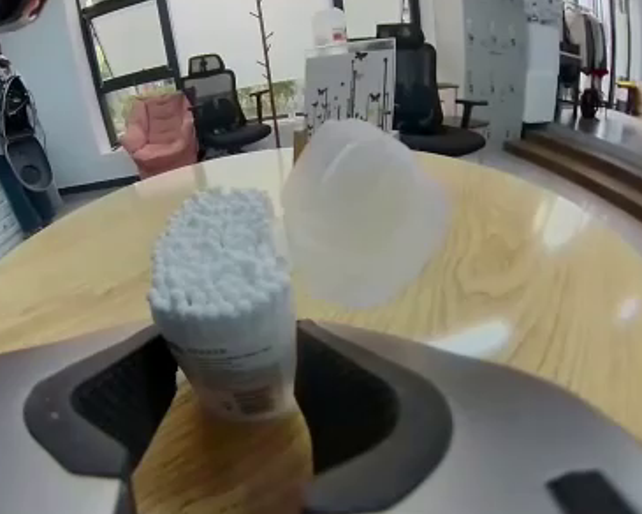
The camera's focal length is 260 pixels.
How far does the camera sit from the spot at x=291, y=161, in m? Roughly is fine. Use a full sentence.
The range from the camera to the spot at x=291, y=161 is 0.36 m.

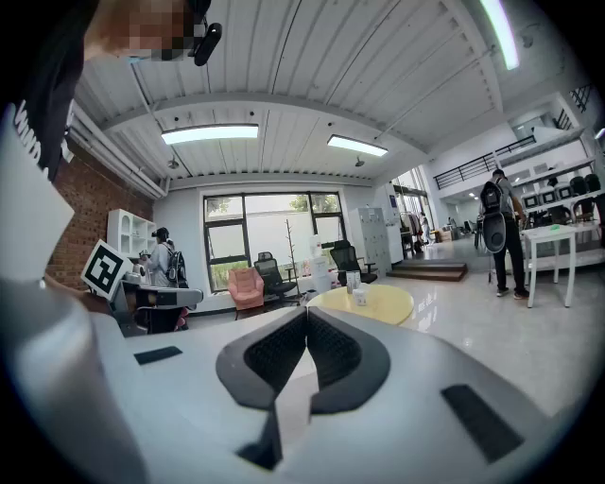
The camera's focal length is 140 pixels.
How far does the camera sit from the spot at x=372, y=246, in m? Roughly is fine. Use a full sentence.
The range from the camera to the spot at x=372, y=246 is 3.36 m.

